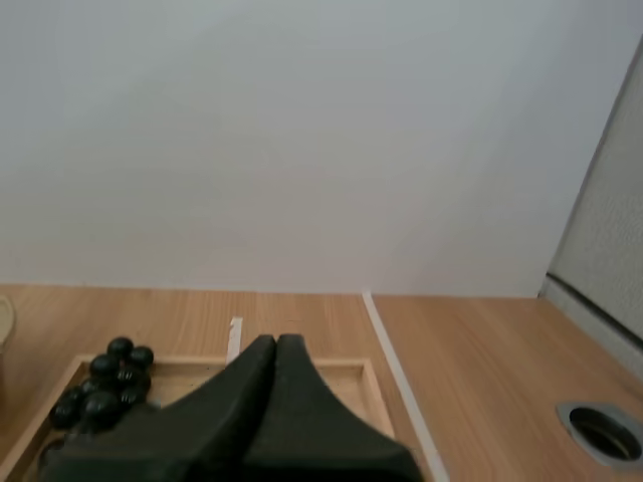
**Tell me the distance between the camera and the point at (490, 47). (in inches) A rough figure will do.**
Around 16 inches

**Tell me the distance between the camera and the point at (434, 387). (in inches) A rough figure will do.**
Around 15 inches

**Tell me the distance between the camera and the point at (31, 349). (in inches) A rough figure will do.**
Around 14 inches

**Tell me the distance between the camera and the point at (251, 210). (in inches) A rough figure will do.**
Around 18 inches

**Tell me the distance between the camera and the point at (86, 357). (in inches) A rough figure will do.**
Around 13 inches

